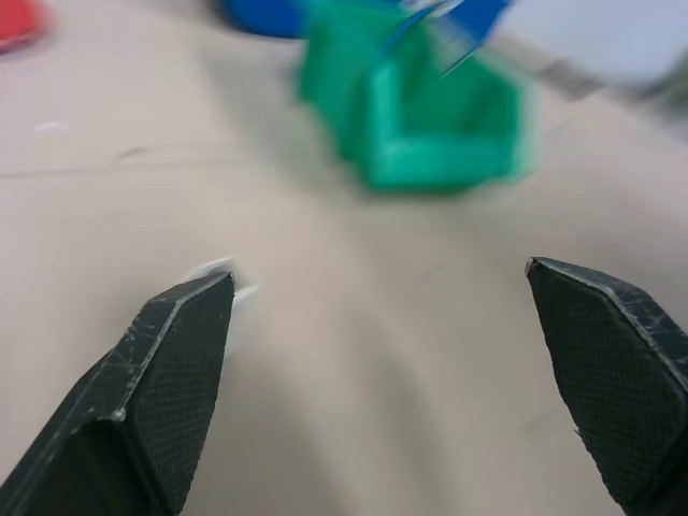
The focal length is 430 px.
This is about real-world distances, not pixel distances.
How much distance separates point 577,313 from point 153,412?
0.075 m

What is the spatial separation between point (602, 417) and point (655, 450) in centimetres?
1.2

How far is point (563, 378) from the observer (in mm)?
85

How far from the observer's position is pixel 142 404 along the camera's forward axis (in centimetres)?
5.9

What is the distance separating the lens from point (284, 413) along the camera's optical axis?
14.6cm

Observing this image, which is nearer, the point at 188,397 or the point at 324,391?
the point at 188,397

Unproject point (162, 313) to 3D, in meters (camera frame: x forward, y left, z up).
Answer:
(0.070, 0.030, -0.009)

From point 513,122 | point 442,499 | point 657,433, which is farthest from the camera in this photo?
point 513,122

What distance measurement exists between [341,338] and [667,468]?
0.129 m

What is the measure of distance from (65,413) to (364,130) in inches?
9.17

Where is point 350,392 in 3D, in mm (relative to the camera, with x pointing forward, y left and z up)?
(161, -3, -51)

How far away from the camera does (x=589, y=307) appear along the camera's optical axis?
76 mm

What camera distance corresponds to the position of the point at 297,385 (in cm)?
15.7

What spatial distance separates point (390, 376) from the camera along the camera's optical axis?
17.0cm

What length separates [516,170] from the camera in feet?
0.946

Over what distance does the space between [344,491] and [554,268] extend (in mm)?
94

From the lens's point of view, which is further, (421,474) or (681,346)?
(421,474)

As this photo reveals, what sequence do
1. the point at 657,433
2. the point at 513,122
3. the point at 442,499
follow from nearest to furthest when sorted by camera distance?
the point at 657,433 < the point at 442,499 < the point at 513,122

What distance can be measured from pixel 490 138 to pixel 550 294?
23.4 centimetres

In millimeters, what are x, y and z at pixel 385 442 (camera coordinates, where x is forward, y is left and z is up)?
(149, -15, -64)

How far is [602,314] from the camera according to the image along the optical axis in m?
0.072

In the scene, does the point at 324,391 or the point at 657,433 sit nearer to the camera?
the point at 657,433

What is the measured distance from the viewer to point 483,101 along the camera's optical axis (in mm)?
300
